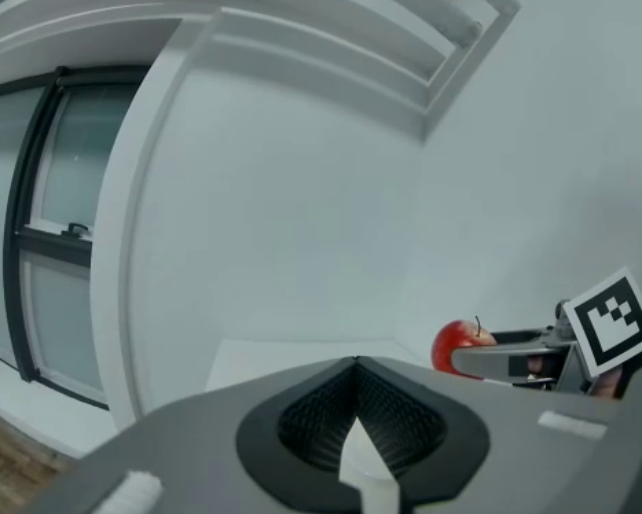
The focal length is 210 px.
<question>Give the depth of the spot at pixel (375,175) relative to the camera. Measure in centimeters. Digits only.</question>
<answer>69.5</answer>
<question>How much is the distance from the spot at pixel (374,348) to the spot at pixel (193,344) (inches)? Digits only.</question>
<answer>23.0</answer>
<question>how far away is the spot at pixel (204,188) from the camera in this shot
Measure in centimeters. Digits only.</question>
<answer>55.7</answer>
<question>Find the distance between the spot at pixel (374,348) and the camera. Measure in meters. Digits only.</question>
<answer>0.670</answer>
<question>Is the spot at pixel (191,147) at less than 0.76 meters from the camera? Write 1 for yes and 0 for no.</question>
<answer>1</answer>
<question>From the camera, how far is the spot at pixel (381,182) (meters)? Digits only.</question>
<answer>0.703</answer>
